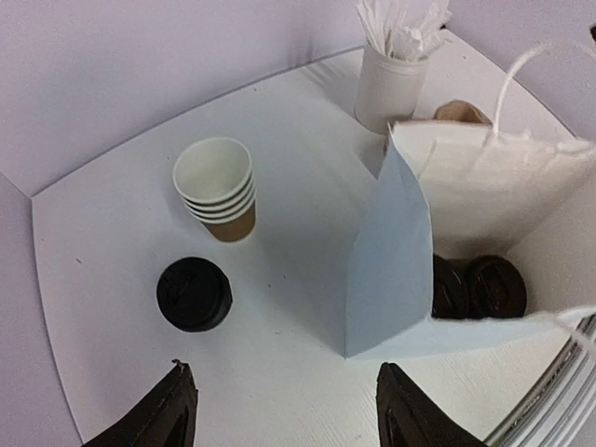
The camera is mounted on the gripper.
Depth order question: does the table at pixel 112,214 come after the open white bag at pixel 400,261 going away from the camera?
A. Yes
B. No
A.
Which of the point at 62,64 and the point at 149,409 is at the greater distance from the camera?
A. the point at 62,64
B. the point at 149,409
A.
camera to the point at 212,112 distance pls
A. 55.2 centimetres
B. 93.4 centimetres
A.
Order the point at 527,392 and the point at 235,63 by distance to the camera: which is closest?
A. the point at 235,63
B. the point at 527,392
B.
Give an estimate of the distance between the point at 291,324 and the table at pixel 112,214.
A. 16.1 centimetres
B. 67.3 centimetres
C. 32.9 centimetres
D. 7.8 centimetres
C.
